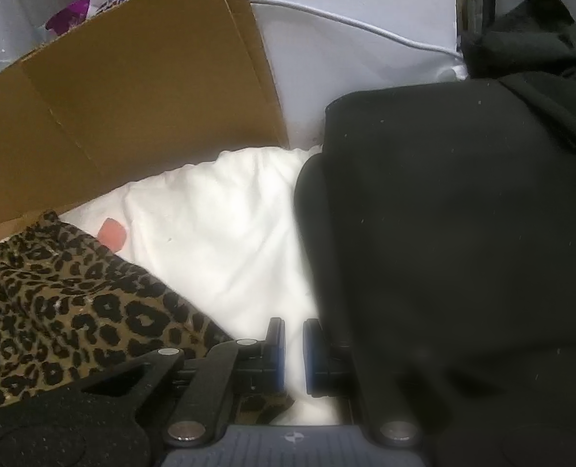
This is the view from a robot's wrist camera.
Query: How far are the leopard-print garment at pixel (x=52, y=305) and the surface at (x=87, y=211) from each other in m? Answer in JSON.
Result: {"answer_m": 0.170}
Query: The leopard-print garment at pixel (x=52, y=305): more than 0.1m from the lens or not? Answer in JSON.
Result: {"answer": true}
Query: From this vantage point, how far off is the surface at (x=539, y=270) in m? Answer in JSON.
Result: {"answer_m": 0.187}
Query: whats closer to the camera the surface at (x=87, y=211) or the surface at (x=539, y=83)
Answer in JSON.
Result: {"answer": "surface at (x=539, y=83)"}
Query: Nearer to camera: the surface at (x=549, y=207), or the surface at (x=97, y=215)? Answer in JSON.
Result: {"answer": "surface at (x=549, y=207)"}
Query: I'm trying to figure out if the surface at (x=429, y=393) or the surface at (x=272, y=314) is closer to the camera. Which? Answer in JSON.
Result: {"answer": "surface at (x=429, y=393)"}
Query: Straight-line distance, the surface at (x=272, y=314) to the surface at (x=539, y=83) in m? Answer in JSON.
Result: {"answer_m": 0.326}
